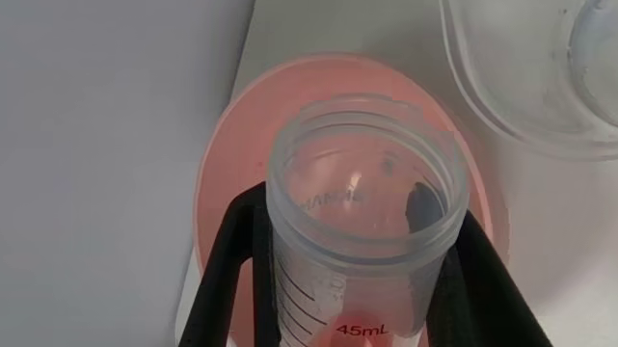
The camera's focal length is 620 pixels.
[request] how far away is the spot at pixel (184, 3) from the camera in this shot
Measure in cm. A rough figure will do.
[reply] Roughly 33 cm.
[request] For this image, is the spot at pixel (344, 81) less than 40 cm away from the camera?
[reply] Yes.
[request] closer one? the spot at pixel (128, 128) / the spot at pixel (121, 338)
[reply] The spot at pixel (128, 128).
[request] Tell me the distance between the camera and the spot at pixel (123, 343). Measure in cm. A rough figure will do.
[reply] Roughly 40 cm.
